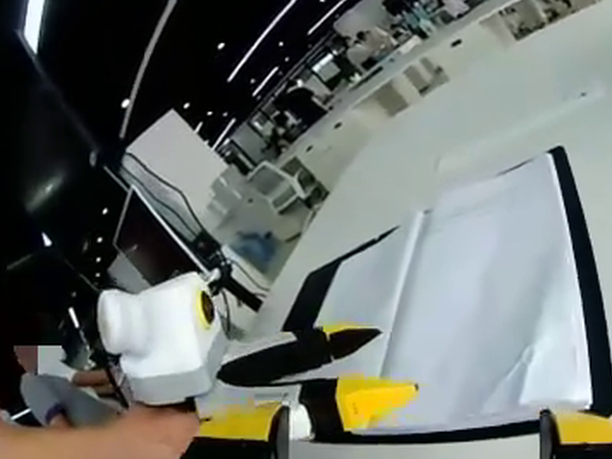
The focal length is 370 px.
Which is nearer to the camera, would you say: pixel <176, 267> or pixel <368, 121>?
Pixel <176, 267>

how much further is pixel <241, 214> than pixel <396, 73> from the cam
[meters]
1.82 m

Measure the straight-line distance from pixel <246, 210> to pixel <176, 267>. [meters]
3.39 m

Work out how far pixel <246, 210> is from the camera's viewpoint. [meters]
4.11 m

